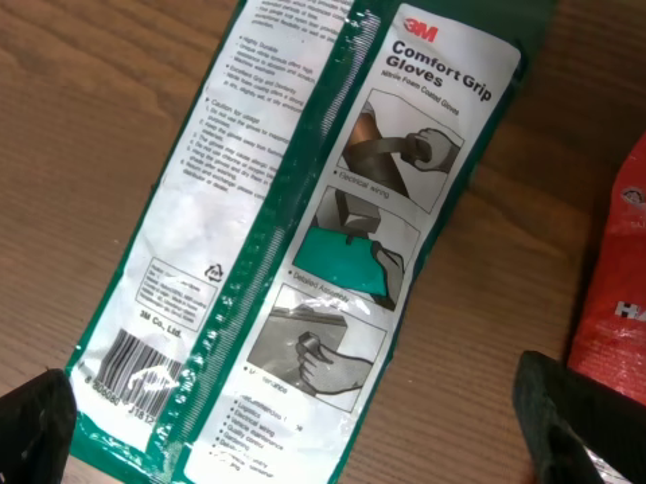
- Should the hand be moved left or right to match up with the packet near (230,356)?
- left
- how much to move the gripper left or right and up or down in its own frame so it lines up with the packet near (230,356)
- left: 2.3 centimetres, down: 5.5 centimetres
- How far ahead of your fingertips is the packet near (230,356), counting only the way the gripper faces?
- 8.0 centimetres
